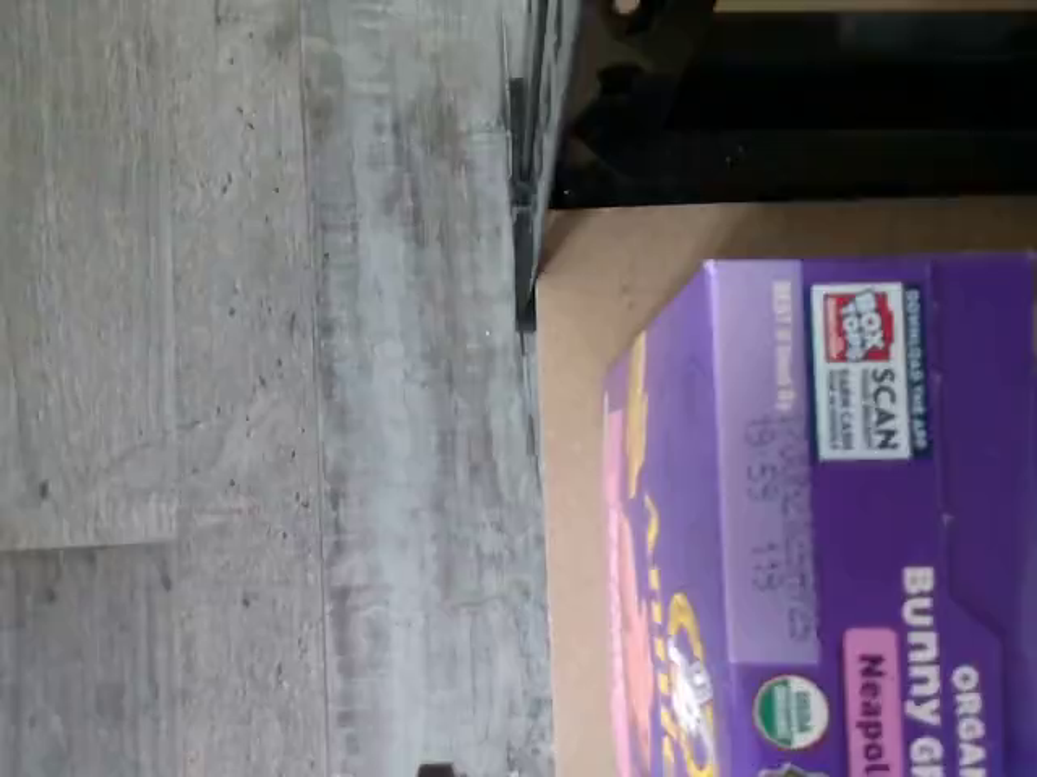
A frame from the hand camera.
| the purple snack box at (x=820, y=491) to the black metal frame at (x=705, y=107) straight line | 18.1 centimetres. |
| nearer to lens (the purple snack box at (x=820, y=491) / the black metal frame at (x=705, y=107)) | The purple snack box. |
